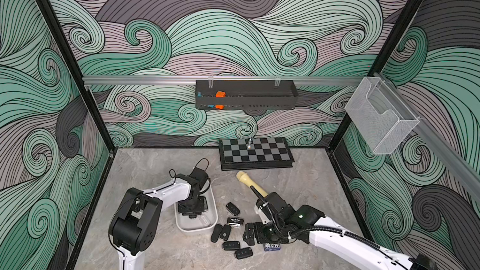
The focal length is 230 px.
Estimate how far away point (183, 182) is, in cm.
70.4
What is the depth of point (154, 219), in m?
0.54
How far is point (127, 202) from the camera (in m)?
0.55
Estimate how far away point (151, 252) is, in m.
0.88
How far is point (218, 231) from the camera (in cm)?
91.3
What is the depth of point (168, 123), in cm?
118.3
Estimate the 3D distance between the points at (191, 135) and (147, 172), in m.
0.29
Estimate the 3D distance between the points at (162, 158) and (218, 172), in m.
0.30
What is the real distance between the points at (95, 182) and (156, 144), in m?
0.36
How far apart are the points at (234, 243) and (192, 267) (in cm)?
17.7
